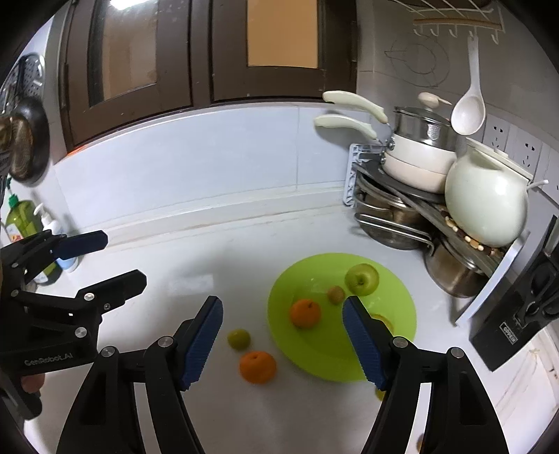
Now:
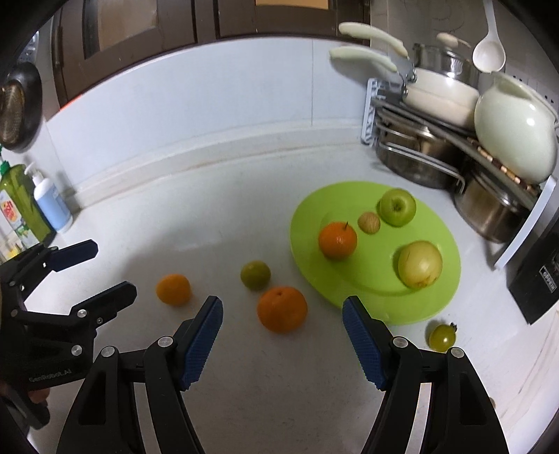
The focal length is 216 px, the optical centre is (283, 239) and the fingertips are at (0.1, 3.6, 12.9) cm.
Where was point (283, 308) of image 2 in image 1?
[257, 368]
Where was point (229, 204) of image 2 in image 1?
[219, 271]
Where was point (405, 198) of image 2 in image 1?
[368, 273]
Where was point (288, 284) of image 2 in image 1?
[263, 350]
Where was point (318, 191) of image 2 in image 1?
[295, 265]
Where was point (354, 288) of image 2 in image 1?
[318, 353]
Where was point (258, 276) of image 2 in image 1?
[240, 341]
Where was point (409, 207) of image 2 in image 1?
[371, 281]
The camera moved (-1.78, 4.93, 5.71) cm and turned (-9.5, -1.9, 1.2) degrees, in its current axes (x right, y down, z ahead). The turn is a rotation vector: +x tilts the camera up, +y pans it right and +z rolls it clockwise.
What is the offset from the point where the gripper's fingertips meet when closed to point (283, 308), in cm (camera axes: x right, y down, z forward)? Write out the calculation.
Match in image 1: (257, 368)
Lens distortion: too large to triangulate
Depth by eye ≈ 16.2 cm
Right of the camera ≈ 0.0 cm
Down from the camera ≈ 5.4 cm
Offset = (right, down, depth) - fingertips = (0.0, 5.4, 16.2) - (0.1, 3.6, 12.9) = (-0.1, 1.8, 3.3) cm
If I closed now, would that point be between the fingertips? no
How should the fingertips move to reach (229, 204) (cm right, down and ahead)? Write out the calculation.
Match in image 1: (219, 271)
Lens distortion: too large to triangulate
Depth by eye ≈ 30.7 cm
Right of the camera ≈ -7.9 cm
Down from the camera ≈ -5.2 cm
Offset = (right, down, depth) - fingertips = (-7.9, -5.2, 30.7) - (0.1, 3.6, 12.9) = (-8.0, -8.8, 17.8) cm
If I closed now, would that point be between the fingertips? no
